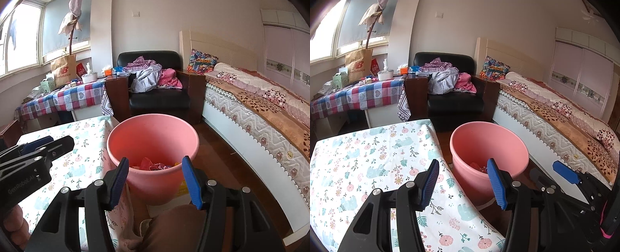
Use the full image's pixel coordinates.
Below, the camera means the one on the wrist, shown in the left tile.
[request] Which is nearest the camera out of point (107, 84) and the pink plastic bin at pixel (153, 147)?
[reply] the pink plastic bin at pixel (153, 147)
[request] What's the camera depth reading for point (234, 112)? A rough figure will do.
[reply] 31 inches
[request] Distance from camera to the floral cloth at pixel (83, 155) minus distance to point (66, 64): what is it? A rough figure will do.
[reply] -28 inches
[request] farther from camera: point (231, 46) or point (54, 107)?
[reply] point (231, 46)
